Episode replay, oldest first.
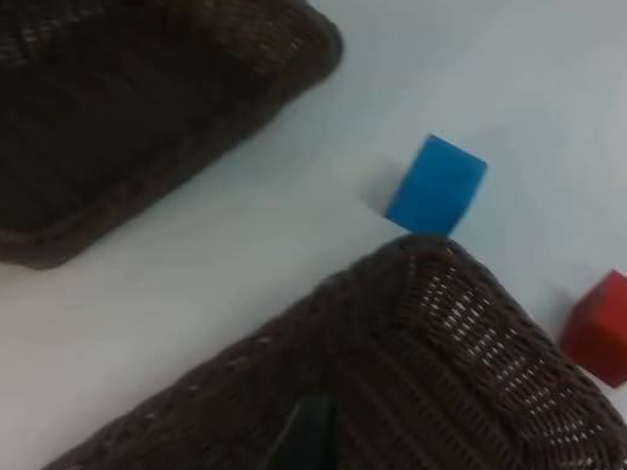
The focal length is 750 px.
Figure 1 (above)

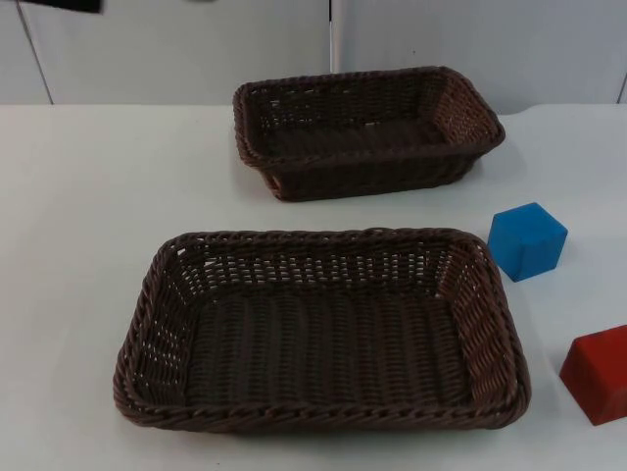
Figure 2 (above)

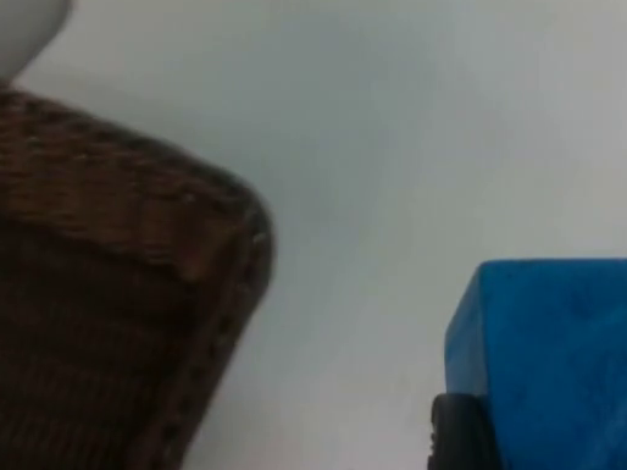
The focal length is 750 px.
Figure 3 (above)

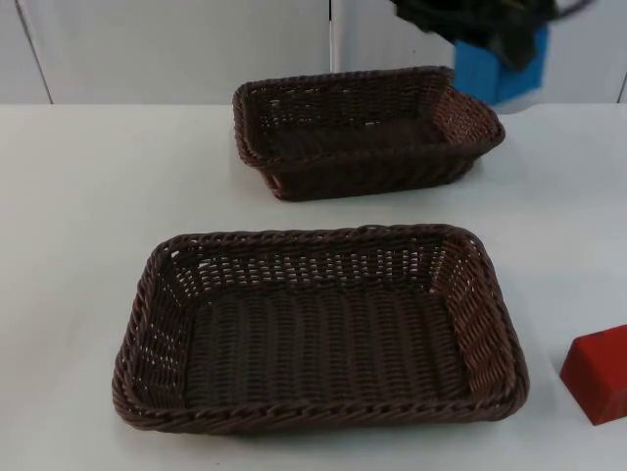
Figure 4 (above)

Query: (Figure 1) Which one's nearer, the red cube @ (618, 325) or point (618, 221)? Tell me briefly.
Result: The red cube @ (618, 325) is closer to the camera.
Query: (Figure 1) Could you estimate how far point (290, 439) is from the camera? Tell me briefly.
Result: I'd say 0.101 m.
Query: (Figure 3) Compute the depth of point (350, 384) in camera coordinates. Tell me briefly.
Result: About 0.343 m.
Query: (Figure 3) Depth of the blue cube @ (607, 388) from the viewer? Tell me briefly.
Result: Estimated at 0.101 m.
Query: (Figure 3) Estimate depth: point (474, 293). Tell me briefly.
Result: Looks like 0.112 m.
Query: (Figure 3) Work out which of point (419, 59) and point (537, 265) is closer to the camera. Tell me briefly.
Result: That's point (537, 265).
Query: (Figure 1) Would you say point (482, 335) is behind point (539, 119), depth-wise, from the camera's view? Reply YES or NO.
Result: NO
